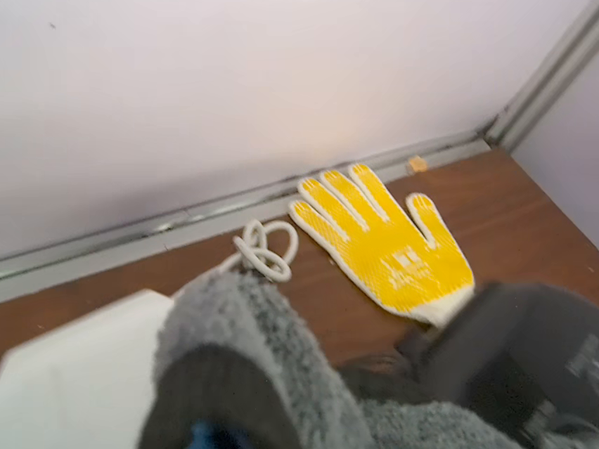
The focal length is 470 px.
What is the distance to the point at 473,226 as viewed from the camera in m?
0.533

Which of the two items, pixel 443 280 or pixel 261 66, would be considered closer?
pixel 261 66

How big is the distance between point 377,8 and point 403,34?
4.9cm

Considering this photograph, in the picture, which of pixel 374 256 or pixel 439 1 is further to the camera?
pixel 374 256

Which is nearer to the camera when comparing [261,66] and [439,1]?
[261,66]

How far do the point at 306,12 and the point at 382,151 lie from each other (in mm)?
249

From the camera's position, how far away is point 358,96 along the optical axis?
0.442 metres

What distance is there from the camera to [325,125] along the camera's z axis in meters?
0.454

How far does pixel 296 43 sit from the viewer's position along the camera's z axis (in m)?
0.349

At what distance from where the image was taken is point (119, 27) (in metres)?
0.262

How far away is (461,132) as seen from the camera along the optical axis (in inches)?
24.32

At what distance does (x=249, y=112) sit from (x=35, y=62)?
173mm

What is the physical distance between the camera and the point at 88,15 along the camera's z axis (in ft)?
0.810

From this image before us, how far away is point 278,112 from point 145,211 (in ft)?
0.478

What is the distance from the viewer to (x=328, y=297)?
435mm

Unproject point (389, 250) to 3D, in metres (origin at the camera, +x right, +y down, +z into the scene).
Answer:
(0.082, 0.023, 0.473)

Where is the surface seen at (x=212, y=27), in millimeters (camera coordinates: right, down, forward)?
(-58, -120, 297)

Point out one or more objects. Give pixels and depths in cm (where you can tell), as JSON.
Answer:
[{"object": "yellow glove", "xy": [381, 244], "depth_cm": 47.4}, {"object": "coiled white cord", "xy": [266, 250]}]
